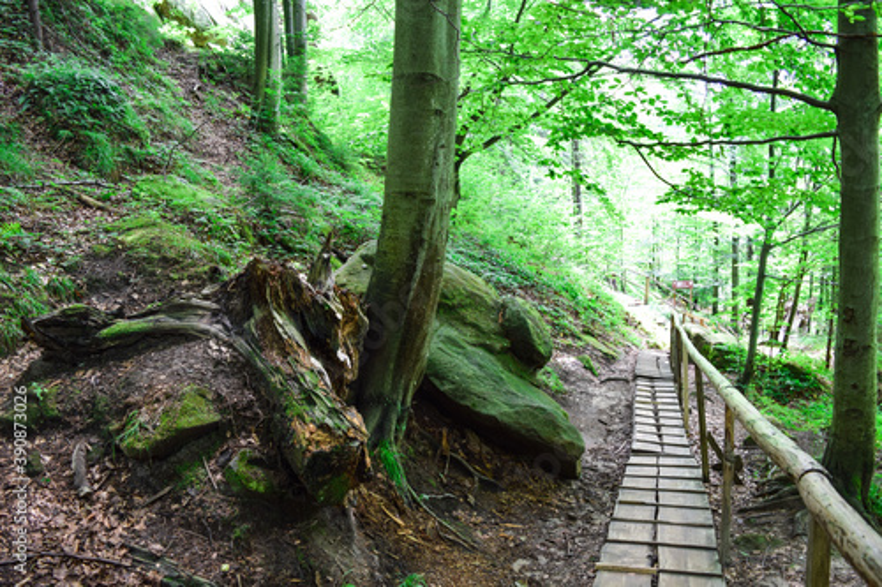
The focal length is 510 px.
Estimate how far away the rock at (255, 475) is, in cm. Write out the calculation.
Edge pixels: (224, 475), (277, 475)
Actual span ≈ 30.4 cm
Apparent span = 277 − 224 = 53 px
Depth = focal length × actual span / apparent span = 510 × 30.4 / 53 = 292.5 cm
